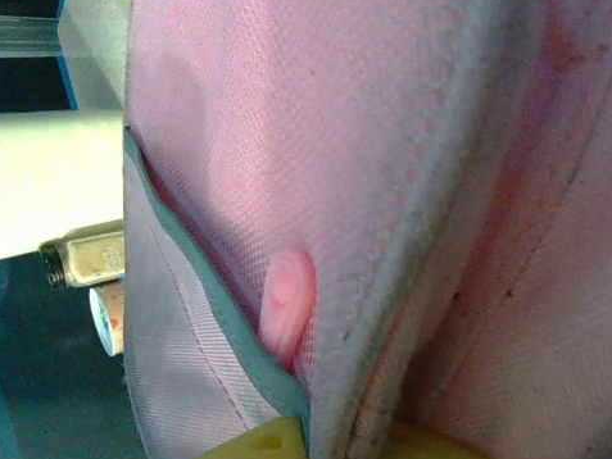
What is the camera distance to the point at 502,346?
70 millimetres

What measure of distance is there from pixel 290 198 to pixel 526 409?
52 mm

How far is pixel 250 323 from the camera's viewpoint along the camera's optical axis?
106 millimetres

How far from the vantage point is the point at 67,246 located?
467mm

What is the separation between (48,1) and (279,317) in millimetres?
730

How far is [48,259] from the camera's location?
0.463 metres

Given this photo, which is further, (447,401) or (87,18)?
(87,18)

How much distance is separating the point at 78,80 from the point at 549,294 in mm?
687

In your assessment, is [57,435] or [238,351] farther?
[57,435]

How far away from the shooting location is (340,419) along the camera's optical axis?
0.069 metres

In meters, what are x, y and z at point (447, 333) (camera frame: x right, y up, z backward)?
(0.021, -0.016, -0.073)

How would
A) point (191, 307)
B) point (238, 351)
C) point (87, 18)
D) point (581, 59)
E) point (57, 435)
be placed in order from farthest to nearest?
point (57, 435), point (87, 18), point (191, 307), point (238, 351), point (581, 59)

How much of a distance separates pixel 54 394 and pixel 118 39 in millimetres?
474

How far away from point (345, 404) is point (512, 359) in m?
0.025

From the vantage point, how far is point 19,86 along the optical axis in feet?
2.327

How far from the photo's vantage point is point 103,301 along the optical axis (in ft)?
1.692

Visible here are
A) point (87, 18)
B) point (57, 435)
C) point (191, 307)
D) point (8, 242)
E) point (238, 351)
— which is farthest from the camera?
point (57, 435)

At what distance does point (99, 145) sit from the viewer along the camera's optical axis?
1.603 feet

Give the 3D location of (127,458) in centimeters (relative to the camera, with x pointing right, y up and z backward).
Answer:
(-25.7, -33.0, -71.2)

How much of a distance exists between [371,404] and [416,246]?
0.023m

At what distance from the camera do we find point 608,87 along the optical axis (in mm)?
60

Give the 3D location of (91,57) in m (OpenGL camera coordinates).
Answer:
(-0.238, 0.191, -0.578)

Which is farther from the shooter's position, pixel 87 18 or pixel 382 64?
pixel 87 18
